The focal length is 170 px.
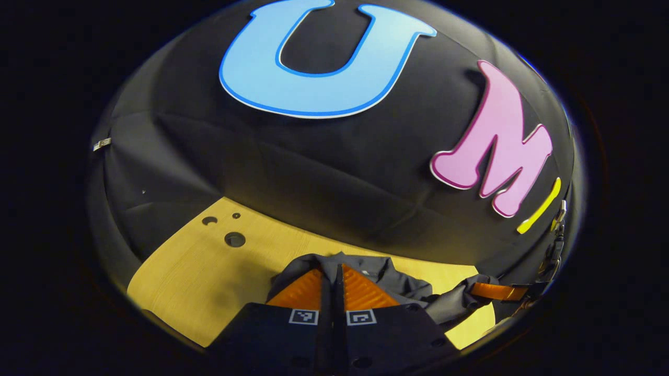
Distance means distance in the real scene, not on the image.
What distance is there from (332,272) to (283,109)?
236mm

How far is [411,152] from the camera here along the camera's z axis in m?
0.226

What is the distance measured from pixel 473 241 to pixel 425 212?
23.2 centimetres

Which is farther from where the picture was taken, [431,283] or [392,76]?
[431,283]

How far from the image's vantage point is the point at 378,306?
71mm

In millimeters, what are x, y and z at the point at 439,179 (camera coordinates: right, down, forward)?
(173, -22, 236)

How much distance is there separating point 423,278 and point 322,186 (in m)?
0.455

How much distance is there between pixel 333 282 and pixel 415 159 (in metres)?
0.220

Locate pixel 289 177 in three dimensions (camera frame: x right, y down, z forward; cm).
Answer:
(-8.4, -3.1, 30.2)

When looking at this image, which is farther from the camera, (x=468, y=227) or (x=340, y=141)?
(x=468, y=227)

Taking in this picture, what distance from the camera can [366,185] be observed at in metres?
0.280

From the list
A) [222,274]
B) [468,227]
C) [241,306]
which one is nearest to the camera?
[241,306]

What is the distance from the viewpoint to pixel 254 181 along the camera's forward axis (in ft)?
1.090

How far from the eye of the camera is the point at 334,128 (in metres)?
0.224

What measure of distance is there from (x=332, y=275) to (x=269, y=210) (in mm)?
342

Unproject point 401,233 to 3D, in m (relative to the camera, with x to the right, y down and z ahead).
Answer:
(0.155, 0.108, 0.355)

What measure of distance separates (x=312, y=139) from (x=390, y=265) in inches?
16.14

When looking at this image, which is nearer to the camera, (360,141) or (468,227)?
(360,141)

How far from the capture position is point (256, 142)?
258 mm

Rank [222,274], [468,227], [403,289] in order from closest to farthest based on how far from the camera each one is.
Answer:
[222,274] → [468,227] → [403,289]

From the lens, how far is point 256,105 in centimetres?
20.4

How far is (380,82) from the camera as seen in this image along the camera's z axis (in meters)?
0.171

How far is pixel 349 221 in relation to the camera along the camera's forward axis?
0.361 meters
